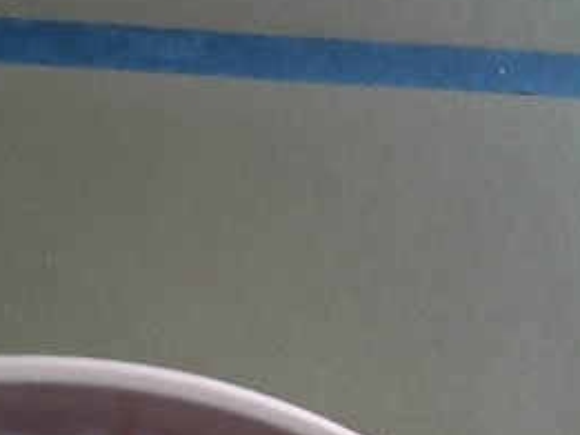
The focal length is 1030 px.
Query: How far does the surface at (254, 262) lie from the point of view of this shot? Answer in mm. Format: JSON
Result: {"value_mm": 236}
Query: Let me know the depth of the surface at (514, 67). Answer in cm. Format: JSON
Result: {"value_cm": 25.0}
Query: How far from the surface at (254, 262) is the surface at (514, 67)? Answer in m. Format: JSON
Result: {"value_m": 0.076}
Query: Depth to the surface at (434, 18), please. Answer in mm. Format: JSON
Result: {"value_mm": 248}
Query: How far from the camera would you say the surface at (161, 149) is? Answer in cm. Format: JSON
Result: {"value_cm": 23.4}
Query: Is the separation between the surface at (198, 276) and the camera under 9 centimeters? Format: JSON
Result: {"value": false}
